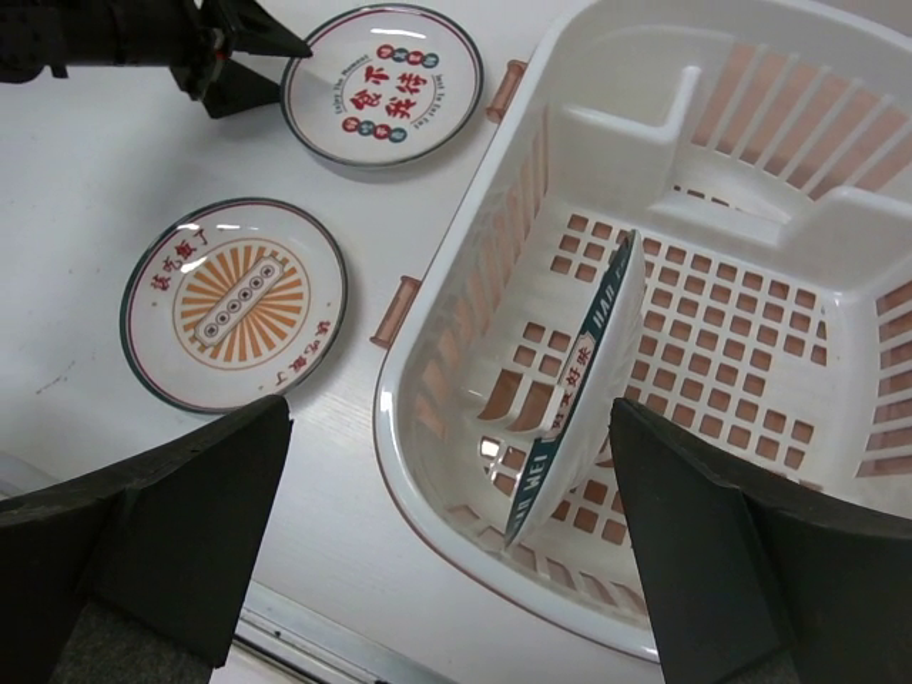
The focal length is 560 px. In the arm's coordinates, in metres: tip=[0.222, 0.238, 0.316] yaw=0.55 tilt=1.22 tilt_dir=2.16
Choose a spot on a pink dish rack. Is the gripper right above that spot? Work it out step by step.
Pink dish rack: pixel (740, 57)
Where the gripper would land: (498, 494)
Gap right in the picture ≈ 0.182 m
Gap up in the picture ≈ 0.293 m
Picture right, in the arm's axes = (cos(yaw), sin(yaw)) = (cos(0.55), sin(0.55)) = (0.853, 0.523)
Picture up, in the arm's axes = (-sin(yaw), cos(yaw)) = (-0.523, 0.853)
Move = gap right × picture right + gap up × picture up = 0.182 × (0.853, 0.523) + 0.293 × (-0.523, 0.853) = (0.002, 0.345) m
Goal = tip + move = (0.222, 0.238) + (0.002, 0.345) = (0.224, 0.583) m
Distance to move = √(0.002² + 0.345²) = 0.345 m
Lined up (within 0.02 m)? 0.345 ≥ 0.02, so no
